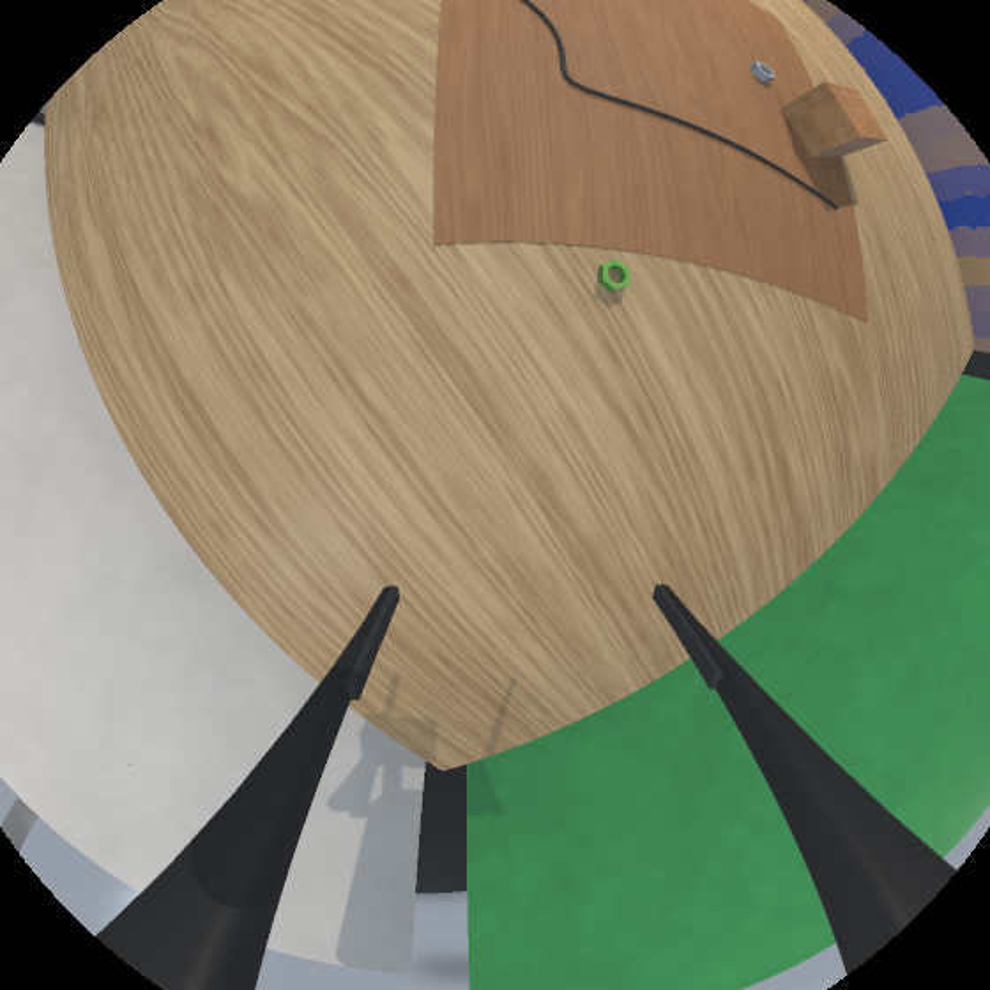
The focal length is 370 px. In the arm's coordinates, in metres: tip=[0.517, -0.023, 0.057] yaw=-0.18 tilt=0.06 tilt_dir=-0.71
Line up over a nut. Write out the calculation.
Nut: at (621, 273)
Going straight down, the gripper lands at: (503, 479)
Gap right in the image ≈ 0.064 m
Gap up in the image ≈ 0.120 m
Image right, in the arm's axes = (cos(yaw), sin(yaw)) = (cos(-0.18), sin(-0.18)) = (0.984, -0.179)
Image up, in the arm's axes = (-sin(yaw), cos(yaw)) = (0.179, 0.984)
Move = gap right · image right + gap up · image up = 0.064 · (0.984, -0.179) + 0.120 · (0.179, 0.984) = (0.084, 0.107) m
Goal = tip + move = (0.517, -0.023) + (0.084, 0.107) = (0.601, 0.084) m
Length of the move = √(0.084² + 0.107²) = 0.136 m
Lined up before the move (within 0.02 m)? 0.136 ≥ 0.02, so no
